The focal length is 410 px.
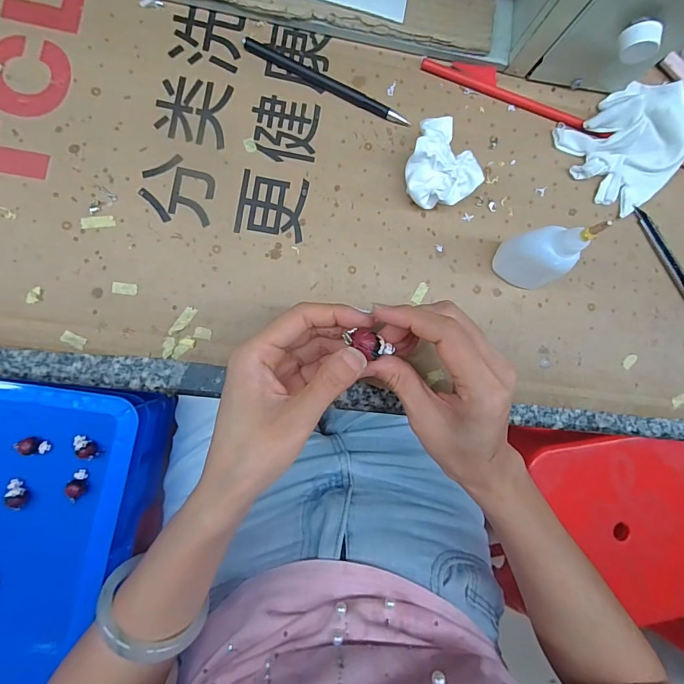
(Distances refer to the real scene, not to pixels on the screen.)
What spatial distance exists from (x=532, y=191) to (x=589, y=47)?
4.42 inches

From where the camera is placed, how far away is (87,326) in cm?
28.8

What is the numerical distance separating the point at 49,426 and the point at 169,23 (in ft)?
1.533

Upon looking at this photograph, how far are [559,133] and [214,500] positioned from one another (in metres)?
0.374

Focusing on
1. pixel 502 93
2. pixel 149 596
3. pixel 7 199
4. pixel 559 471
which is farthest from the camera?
pixel 559 471

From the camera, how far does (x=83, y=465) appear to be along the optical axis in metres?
0.525

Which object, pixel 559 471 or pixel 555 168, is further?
pixel 559 471

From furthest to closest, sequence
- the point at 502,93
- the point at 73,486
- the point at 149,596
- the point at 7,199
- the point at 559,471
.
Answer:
the point at 559,471, the point at 73,486, the point at 502,93, the point at 7,199, the point at 149,596

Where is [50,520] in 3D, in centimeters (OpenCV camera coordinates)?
(-34.0, 20.6, 52.2)

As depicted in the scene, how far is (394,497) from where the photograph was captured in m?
0.412

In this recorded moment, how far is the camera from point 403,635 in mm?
303

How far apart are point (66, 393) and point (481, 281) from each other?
38.4 cm

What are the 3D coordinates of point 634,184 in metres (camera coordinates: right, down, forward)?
(0.251, -0.136, 0.323)

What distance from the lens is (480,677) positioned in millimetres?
258

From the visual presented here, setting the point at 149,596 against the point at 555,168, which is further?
the point at 555,168

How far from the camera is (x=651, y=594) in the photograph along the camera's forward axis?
0.639 meters

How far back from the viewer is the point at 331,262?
0.302 metres

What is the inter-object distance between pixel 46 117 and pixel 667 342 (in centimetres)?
50.9

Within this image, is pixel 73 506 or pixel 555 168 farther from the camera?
pixel 73 506

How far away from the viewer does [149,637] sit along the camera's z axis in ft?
0.865

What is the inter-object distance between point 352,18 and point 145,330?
279 millimetres

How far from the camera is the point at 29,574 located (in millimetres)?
532

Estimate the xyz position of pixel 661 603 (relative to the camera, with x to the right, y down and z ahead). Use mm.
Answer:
(495, 398, 639)
